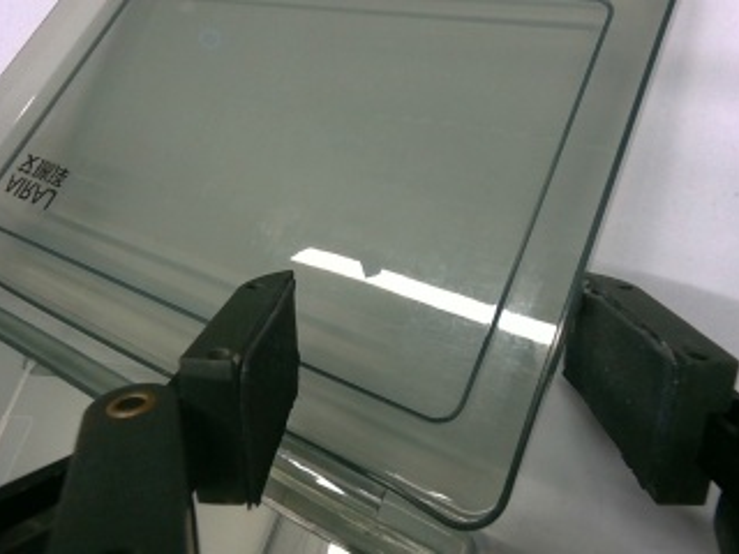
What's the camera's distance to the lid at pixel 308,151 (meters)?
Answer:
0.15m
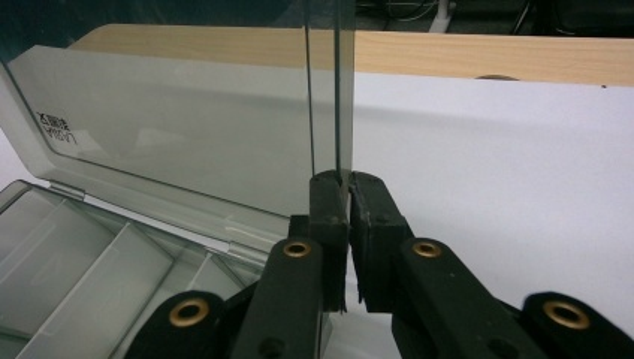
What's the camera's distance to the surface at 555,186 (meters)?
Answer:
0.16m
